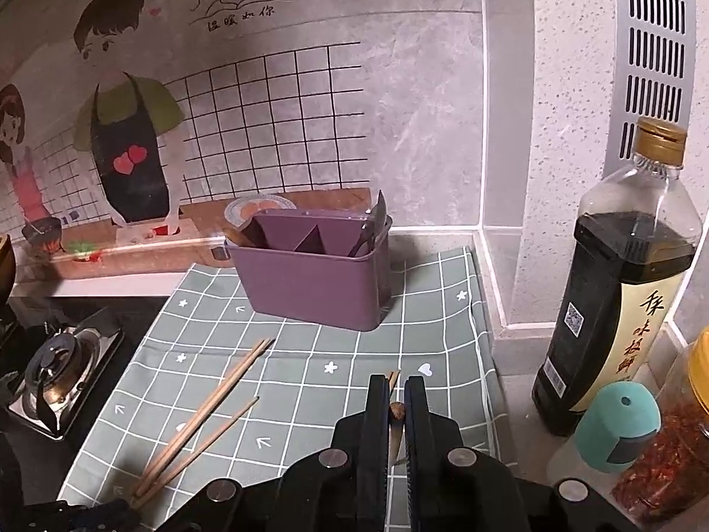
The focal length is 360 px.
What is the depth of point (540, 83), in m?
0.203
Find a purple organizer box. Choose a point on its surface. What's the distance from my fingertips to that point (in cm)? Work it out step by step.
Where the fingertips would meet: at (399, 392), depth ≈ 12.9 cm
Purple organizer box: at (331, 289), depth ≈ 38.9 cm
Ahead = object depth - fingertip depth = 38.9 - 12.9 = 26.0 cm
Right of the fingertips ≈ -7.2 cm
Down from the fingertips ≈ -3.9 cm
Straight-line distance = √(ahead² + right² + down²) = √(26.0² + (-7.2)² + (-3.9)²) = 27.3 cm
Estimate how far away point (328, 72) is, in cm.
37.2
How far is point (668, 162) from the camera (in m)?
0.154
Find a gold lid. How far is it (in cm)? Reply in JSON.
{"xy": [658, 141], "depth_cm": 15.2}
